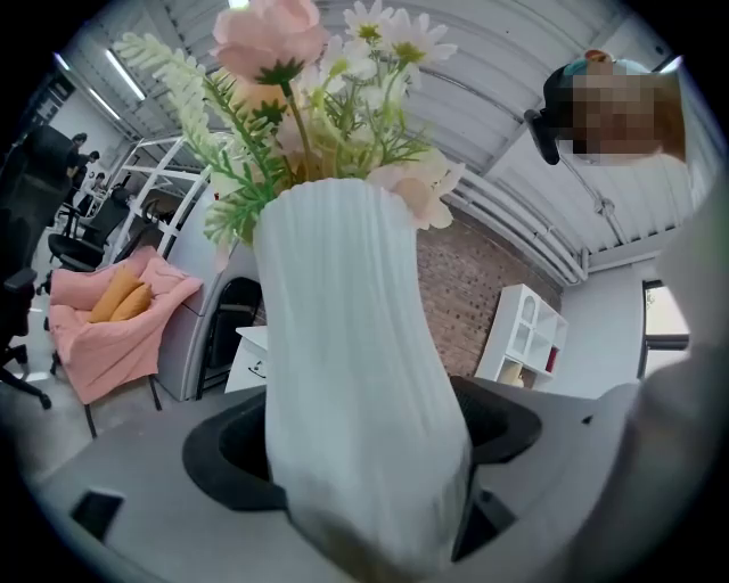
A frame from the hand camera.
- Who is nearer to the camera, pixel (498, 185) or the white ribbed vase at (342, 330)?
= white ribbed vase at (342, 330)
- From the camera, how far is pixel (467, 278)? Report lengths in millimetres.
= 1509
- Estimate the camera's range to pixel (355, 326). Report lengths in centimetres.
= 5.5
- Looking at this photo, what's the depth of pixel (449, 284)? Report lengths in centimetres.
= 148.9
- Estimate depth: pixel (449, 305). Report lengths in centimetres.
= 146.7
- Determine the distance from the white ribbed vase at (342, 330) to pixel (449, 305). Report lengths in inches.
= 63.2
